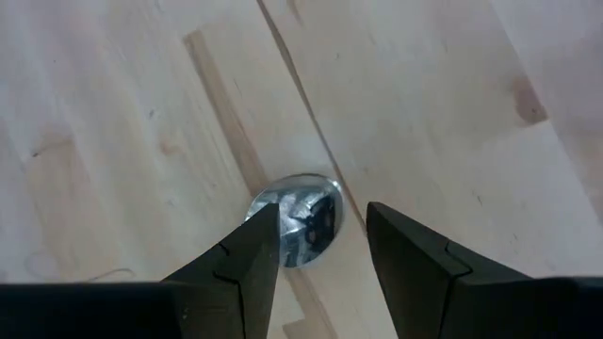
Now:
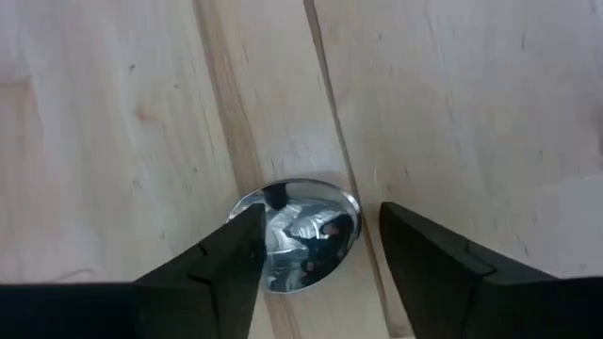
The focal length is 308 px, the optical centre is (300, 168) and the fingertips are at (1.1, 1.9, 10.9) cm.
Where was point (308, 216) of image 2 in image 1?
[301, 200]
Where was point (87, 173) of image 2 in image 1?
[126, 202]
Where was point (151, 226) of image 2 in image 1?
[184, 234]
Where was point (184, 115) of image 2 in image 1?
[197, 143]
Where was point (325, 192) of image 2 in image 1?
[315, 181]
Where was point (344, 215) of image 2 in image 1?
[328, 194]
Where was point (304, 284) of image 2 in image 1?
[313, 256]
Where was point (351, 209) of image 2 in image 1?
[333, 189]
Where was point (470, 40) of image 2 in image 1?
[405, 50]
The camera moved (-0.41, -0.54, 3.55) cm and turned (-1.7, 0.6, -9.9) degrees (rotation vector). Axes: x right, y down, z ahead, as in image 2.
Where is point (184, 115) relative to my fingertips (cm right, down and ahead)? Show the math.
In image 1: (197, 143)
Lens distortion: small
Corrected for the turn = (197, 143) rotated by (1.7, -0.6, 9.9) degrees = (200, 116)
Shift in x = 200 - 184 = 16 px
Pixels from centre = 200 - 300 = -100 px
Depth = (focal length * move right - pixels from centre * move ahead) / shift = (308 * (-0.41) - (-100) * 3.55) / 16 = (-126.28 - (-355)) / 16 = 228.72 / 16 = 14.3 cm
Right of the camera = (x - centre x) * depth / focal length = (184 - 300) * 14.3 / 308 = -5.4 cm
Down from the camera = (y - centre y) * depth / focal length = (115 - 168) * 14.3 / 308 = -2.5 cm
From the fingertips = (right, down, depth) - fingertips = (-5.4, -2.5, 14.3) - (1.1, 1.9, 10.9) = (-6.5, -4.4, 3.4) cm
Between the fingers? no
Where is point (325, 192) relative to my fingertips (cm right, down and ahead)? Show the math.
In image 1: (315, 181)
Lens distortion: small
Corrected for the turn = (315, 181) rotated by (1.7, -0.6, 9.9) degrees = (310, 174)
Shift in y = 174 - 192 = -18 px
Pixels from centre = 174 - 168 = 6 px
Depth = (focal length * move down - pixels from centre * move ahead) / shift = (308 * (-0.54) - 6 * 3.55) / (-18) = (-166.32 - 21.3) / (-18) = -187.62 / (-18) = 10.4 cm
Right of the camera = (x - centre x) * depth / focal length = (325 - 300) * 10.4 / 308 = 0.8 cm
Down from the camera = (y - centre y) * depth / focal length = (192 - 168) * 10.4 / 308 = 0.8 cm
From the fingertips = (right, down, depth) - fingertips = (0.8, 0.8, 10.4) - (1.1, 1.9, 10.9) = (-0.3, -1.1, -0.5) cm
Between the fingers? maybe
